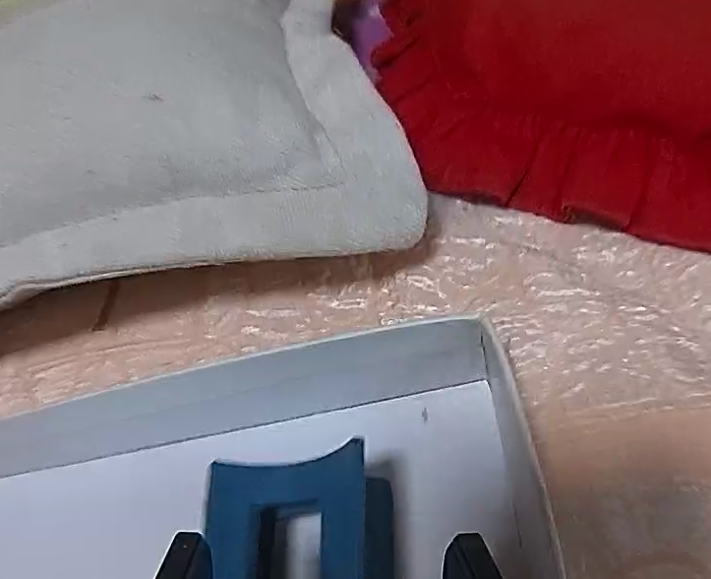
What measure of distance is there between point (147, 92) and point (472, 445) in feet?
0.57

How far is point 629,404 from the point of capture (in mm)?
174

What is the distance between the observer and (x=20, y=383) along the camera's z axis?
0.849 feet

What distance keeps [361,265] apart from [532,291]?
0.07m

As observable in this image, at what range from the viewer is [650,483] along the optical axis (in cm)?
15.6

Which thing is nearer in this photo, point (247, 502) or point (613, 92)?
point (247, 502)

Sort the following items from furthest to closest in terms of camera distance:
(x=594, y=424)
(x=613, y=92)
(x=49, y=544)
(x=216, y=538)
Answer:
(x=613, y=92) > (x=49, y=544) > (x=594, y=424) > (x=216, y=538)

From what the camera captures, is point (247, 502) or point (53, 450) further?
point (53, 450)

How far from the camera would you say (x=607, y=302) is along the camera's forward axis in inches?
7.89

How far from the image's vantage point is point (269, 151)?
8.17 inches

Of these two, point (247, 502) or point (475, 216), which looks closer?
point (247, 502)

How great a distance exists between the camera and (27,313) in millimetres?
292

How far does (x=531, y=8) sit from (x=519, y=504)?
209 millimetres

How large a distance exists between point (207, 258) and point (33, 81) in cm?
13.1

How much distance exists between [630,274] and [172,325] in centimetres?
18.5

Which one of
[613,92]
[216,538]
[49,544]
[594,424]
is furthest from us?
[613,92]

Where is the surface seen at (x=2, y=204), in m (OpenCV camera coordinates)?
(-0.143, -0.041, 0.219)

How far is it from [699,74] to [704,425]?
5.33 inches

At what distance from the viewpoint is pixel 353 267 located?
0.786ft

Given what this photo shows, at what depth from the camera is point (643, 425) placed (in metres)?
0.17

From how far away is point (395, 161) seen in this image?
20.5 centimetres

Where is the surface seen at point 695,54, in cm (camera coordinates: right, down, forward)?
(13.4, -9.9, 20.2)

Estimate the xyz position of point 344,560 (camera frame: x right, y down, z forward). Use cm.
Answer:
(-0.2, 6.8, 14.2)
